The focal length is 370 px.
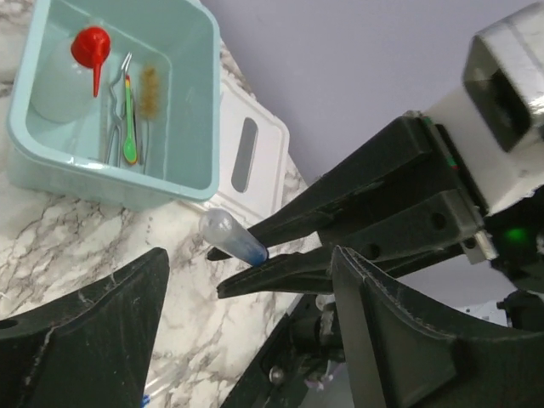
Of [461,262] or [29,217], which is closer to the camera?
[29,217]

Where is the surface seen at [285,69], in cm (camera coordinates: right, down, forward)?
(2.7, -27.8, 76.1)

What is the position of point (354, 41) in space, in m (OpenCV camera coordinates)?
(0.150, -0.294, 0.666)

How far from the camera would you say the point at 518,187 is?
0.160 metres

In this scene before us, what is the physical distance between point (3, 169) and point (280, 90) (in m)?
0.536

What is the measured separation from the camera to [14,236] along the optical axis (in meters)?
0.399

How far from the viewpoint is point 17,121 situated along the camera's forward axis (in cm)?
29.9

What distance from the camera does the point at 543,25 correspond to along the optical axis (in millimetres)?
127

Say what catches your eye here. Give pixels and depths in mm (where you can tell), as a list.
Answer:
- tan-bristled wire brush (151, 89)
- small clear glass vessel (235, 239)
- pale teal tub (101, 174): 340 mm
- red funnel (90, 47): 372 mm
- thin spatula (128, 119): 529 mm

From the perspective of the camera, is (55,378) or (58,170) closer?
(55,378)

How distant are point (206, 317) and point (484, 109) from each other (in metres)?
0.479

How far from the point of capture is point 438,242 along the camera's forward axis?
0.160m

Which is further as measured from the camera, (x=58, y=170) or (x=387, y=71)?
(x=387, y=71)

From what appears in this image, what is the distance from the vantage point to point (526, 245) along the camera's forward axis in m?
0.243

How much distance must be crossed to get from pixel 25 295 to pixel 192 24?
409 millimetres

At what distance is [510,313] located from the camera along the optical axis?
458mm

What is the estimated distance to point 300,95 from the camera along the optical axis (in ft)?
2.530

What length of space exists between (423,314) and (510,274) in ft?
0.760
